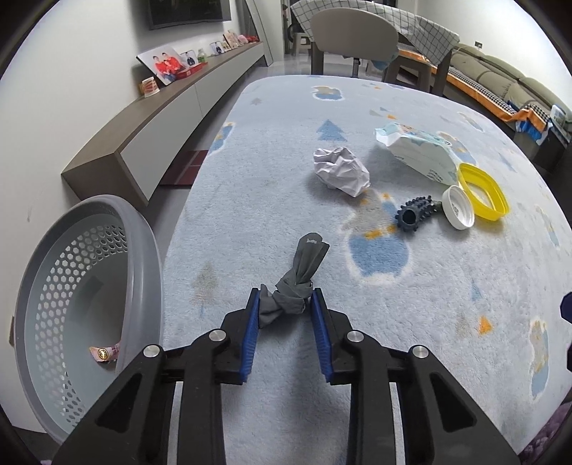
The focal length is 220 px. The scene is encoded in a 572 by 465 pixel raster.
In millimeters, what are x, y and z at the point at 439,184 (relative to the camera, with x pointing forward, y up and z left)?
(184, 58, -160)

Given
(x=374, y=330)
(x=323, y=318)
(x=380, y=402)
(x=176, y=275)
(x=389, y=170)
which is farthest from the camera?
(x=389, y=170)

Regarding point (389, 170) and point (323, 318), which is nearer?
point (323, 318)

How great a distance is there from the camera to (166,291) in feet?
0.433

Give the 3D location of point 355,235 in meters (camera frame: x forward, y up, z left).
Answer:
(0.152, 0.003, -0.049)

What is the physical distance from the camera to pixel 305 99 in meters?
0.299

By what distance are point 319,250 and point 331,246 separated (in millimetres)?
26

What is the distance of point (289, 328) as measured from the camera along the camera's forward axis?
11.8 centimetres

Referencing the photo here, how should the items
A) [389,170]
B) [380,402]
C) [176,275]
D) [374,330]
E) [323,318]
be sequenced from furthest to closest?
[389,170] → [176,275] → [374,330] → [323,318] → [380,402]

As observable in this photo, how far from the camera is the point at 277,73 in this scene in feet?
6.444

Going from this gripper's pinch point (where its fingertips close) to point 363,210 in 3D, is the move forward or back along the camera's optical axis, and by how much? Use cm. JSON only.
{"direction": "forward", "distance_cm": 3.5}

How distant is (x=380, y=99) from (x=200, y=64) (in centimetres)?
107.6

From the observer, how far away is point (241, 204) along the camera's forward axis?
0.173 metres

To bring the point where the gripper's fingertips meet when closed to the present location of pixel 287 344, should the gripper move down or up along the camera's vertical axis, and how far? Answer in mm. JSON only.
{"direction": "down", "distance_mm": 24}

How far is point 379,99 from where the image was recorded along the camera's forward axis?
0.315m

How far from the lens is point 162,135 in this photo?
0.571m

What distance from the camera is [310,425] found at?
86mm

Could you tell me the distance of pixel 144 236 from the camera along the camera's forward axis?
13.8 cm

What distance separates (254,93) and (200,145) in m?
0.821

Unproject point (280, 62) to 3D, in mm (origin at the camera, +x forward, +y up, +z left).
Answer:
(2409, 2548, 83)

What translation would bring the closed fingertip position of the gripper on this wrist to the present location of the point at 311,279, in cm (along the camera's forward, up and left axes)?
(0.5, 1.0, -1.6)

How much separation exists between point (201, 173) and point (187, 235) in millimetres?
75

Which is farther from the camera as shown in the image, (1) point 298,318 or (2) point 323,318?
(1) point 298,318

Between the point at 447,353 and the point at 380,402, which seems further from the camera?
the point at 447,353

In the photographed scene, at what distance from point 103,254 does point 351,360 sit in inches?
12.36

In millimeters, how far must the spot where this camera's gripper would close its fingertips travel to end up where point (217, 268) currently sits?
50

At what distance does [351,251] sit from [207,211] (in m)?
0.116
